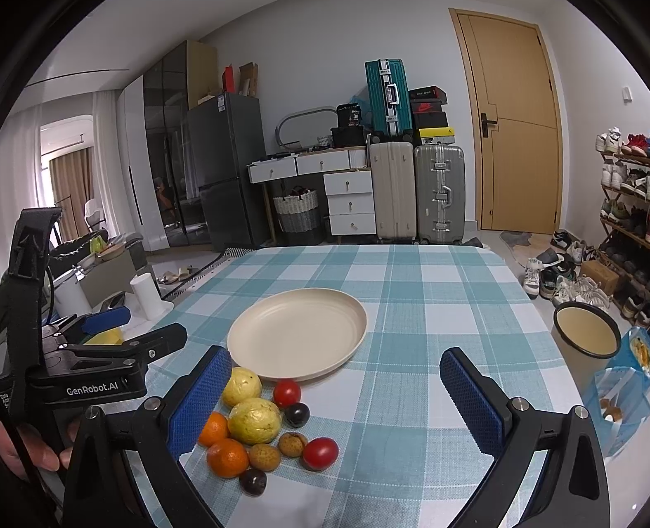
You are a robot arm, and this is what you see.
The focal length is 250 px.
[request] How far is the surface at x=482, y=259 to the surface at x=176, y=296, in feet?
[reply] 5.7 feet
[request] From the camera, how far is the surface at x=124, y=351, in feet?
[reply] 0.3 feet
[request] Compare the surface at x=482, y=259 with the surface at x=317, y=178: which one is closer to the camera?
[reply] The surface at x=482, y=259
